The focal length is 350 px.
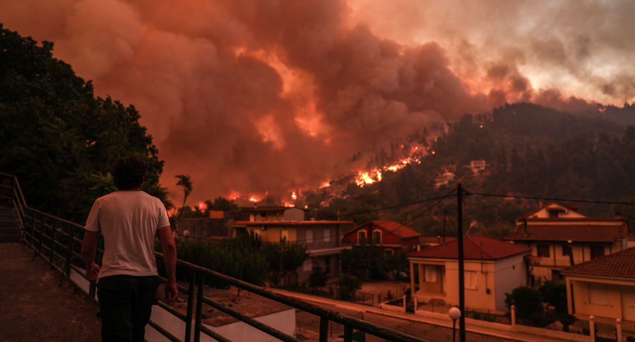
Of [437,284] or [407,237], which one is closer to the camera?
[437,284]

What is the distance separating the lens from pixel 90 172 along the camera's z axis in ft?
46.7

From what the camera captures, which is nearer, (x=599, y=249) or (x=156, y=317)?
(x=156, y=317)

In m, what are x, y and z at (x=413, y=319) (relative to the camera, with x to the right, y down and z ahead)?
(5.74, 8.86, 21.12)

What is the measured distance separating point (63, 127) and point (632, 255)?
29333 millimetres

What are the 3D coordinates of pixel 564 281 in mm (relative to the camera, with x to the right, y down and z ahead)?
(19646, 8791, 28062)

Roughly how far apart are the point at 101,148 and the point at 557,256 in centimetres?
3510

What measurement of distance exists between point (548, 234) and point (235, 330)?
32453mm

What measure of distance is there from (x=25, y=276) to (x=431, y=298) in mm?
23061

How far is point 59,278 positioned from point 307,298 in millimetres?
22899

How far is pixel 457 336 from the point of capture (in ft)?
56.3

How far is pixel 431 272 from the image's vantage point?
25359 mm

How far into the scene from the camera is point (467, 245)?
2469 centimetres

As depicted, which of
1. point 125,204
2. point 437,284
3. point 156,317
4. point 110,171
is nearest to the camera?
point 125,204

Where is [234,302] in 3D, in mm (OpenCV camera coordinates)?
(-3141, 4990, 13430)

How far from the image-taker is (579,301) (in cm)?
1997

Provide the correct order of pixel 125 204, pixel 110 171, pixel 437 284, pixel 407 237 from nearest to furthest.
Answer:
1. pixel 125 204
2. pixel 110 171
3. pixel 437 284
4. pixel 407 237

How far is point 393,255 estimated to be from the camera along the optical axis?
37.0m

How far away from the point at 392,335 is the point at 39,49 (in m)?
26.6

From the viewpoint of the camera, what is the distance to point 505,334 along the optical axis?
18.0 meters

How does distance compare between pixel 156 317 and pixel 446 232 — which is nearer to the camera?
pixel 156 317

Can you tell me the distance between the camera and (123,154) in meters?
16.9

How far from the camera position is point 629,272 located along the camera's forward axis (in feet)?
59.6
